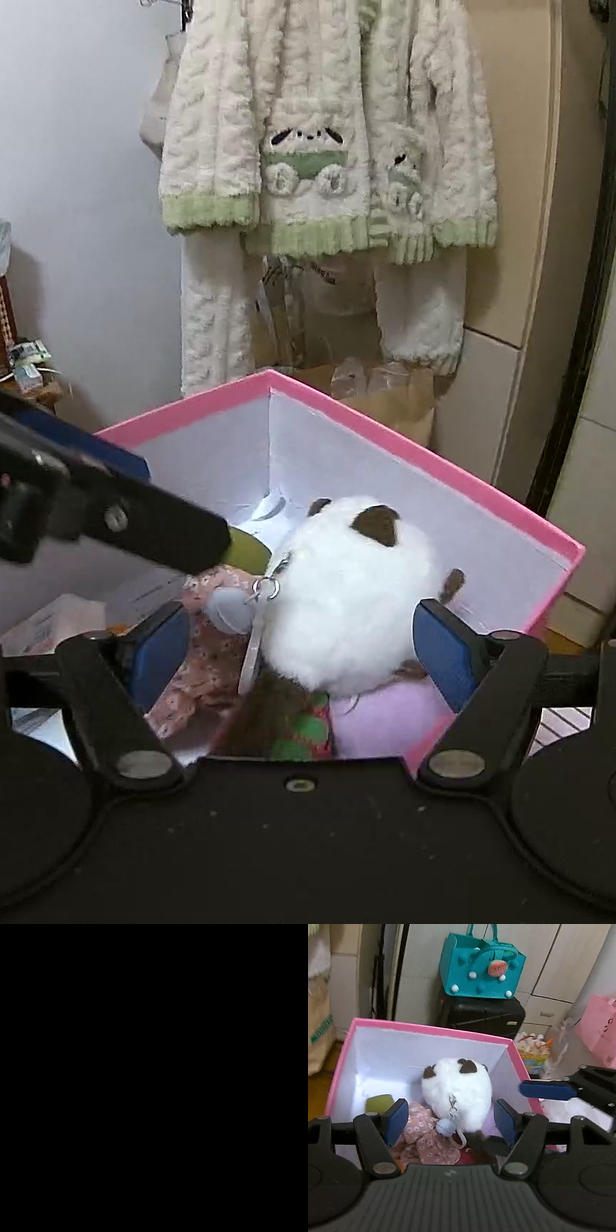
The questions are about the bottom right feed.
the plush toy at x=457, y=1095, width
Options: 5 centimeters | 7 centimeters
7 centimeters
How far into the scene is the teal felt bag at x=481, y=962, counting from the camera?
Options: 24 centimeters | 74 centimeters | 128 centimeters | 42 centimeters
74 centimeters
I want to know how far the box at x=417, y=1030 is from the camera.
Options: 26 centimeters | 39 centimeters
26 centimeters
Kindly provide the distance between the teal felt bag at x=481, y=962 and the pale blue bell at x=442, y=1126.
Options: 118 centimeters | 210 centimeters | 66 centimeters | 37 centimeters
66 centimeters
